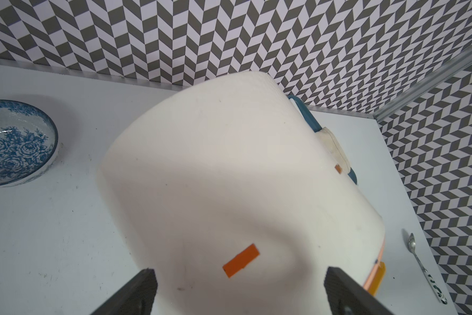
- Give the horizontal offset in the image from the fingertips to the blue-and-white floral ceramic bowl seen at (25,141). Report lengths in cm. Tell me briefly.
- 31.7 cm to the left or so.
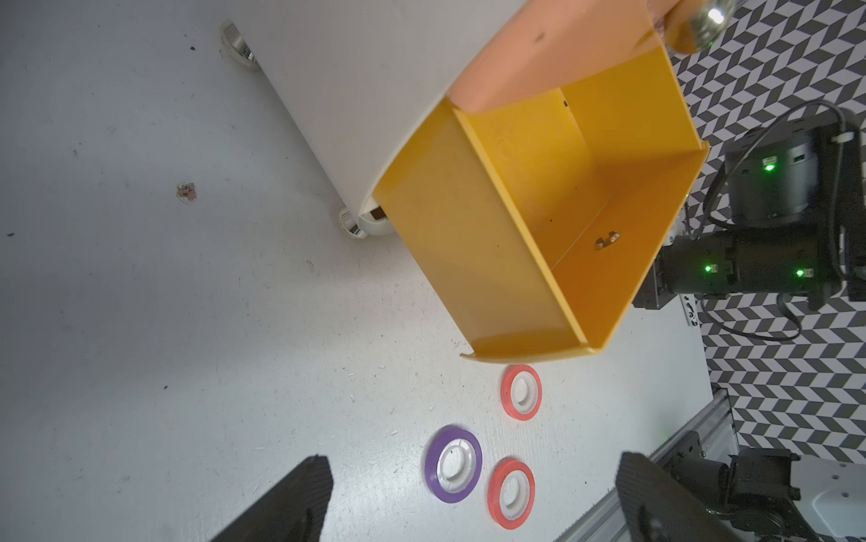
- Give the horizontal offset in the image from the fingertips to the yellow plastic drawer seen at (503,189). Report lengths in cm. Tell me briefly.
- 1.5 cm to the right or so.
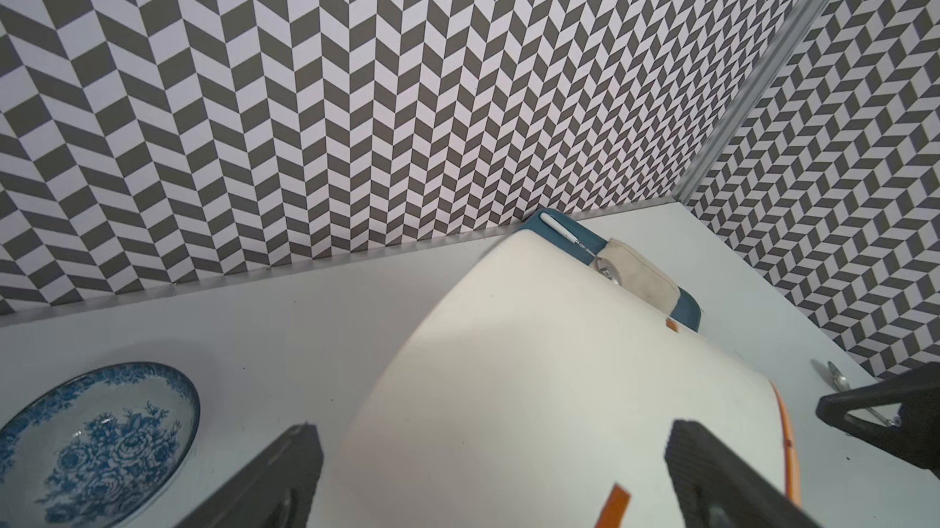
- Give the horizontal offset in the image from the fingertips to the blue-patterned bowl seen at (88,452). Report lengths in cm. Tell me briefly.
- 30.5 cm to the left or so.
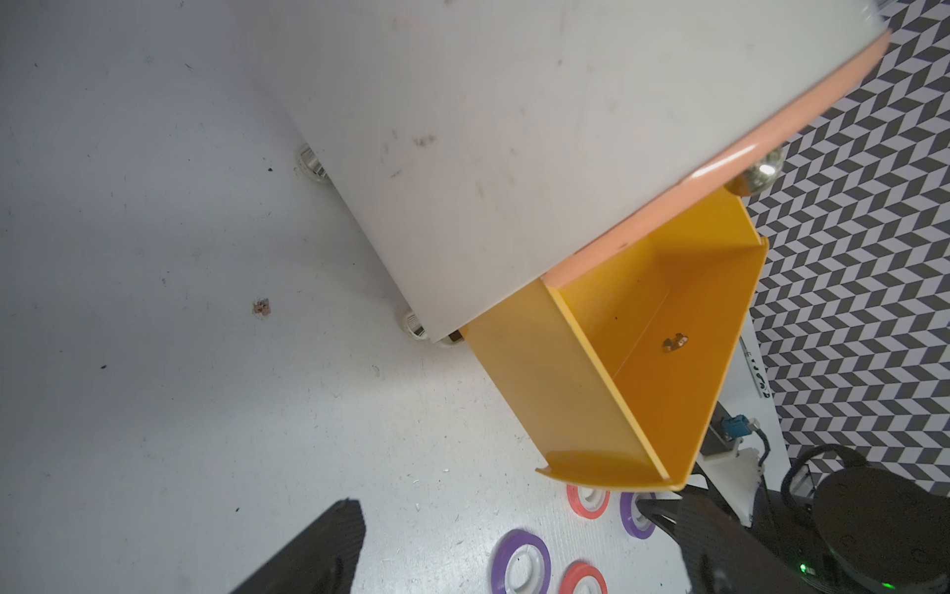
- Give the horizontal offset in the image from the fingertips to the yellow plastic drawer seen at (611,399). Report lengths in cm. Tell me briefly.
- 4.0 cm to the right or so.
